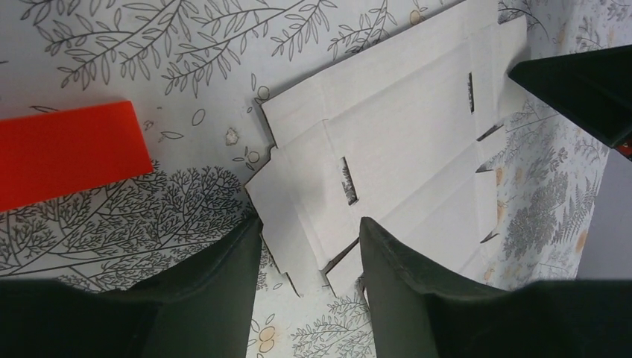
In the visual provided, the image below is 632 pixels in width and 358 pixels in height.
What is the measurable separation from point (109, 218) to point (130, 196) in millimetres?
11

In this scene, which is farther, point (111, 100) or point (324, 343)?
point (324, 343)

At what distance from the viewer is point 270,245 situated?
0.161 metres

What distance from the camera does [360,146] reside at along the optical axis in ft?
0.581

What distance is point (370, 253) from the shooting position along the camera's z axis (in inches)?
4.69

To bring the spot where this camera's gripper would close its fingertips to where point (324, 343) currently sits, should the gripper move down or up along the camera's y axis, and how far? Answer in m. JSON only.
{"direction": "down", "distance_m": 0.084}

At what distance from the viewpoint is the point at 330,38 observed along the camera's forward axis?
153 millimetres

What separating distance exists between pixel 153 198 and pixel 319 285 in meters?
0.106

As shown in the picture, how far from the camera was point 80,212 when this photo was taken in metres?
0.112

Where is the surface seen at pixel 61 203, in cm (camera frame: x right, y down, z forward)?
(-8.7, 0.7, 10.8)

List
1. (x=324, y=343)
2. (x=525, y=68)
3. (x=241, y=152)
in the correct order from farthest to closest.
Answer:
(x=525, y=68) > (x=324, y=343) > (x=241, y=152)

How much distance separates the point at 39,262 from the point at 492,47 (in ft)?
0.911

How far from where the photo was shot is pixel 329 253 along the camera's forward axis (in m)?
0.187

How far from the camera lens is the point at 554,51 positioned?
29.4 cm

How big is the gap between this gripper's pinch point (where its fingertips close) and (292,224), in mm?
20

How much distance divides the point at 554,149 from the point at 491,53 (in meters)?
0.192

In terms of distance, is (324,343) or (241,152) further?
(324,343)

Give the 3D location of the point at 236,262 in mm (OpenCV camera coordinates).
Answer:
(-25, 25, 98)

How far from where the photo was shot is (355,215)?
18.9 cm

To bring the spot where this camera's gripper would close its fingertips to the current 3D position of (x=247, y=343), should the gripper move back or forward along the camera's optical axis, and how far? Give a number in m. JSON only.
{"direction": "back", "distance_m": 0.038}

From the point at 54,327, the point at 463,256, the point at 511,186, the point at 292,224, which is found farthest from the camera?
the point at 511,186

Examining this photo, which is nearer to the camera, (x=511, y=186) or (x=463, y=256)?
(x=463, y=256)

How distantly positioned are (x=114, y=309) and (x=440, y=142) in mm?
212

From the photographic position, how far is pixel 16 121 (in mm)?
87

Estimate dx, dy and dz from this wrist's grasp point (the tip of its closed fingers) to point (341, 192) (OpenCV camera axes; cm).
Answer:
(1.6, -1.3, 2.9)

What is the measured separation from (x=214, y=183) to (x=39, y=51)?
0.229 feet

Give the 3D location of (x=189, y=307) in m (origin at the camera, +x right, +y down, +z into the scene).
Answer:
(-0.025, 0.024, 0.061)
